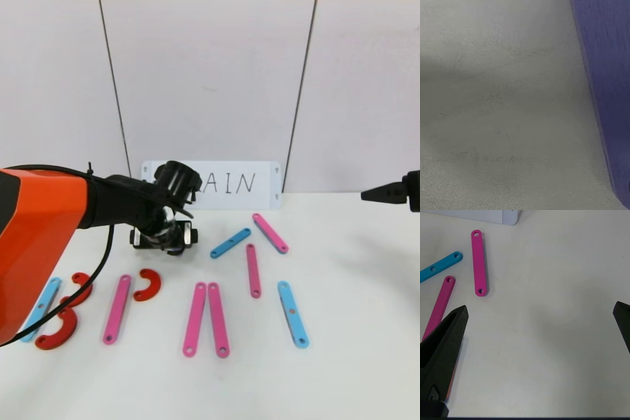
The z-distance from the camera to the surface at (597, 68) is 12.0 cm.
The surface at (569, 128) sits 12.9 cm from the camera.
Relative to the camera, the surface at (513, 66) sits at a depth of 12.7 cm.
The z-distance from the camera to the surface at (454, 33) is 12.7 cm.
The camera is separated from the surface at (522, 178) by 13.1 cm.
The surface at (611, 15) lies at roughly 11.9 cm from the camera.
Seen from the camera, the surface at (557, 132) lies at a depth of 12.9 cm.
